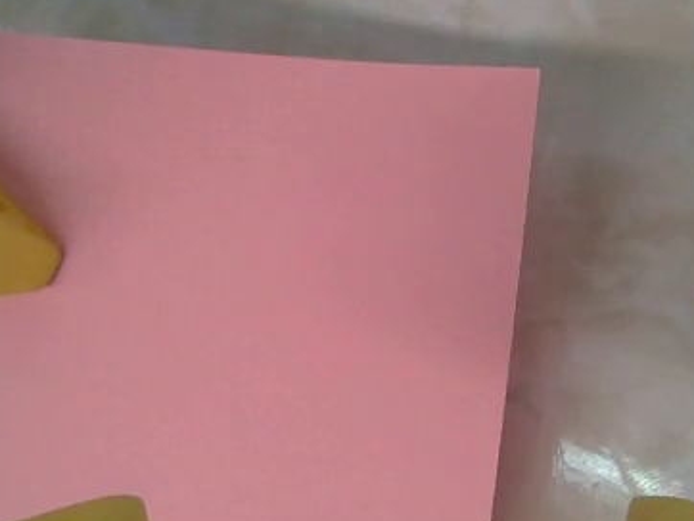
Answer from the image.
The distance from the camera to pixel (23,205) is 9.3 in.
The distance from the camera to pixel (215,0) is 14.7 in.
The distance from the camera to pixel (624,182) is 10.3 in.
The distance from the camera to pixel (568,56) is 11.2 in.
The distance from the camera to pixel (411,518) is 8.0 in.
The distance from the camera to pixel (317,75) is 7.8 in.
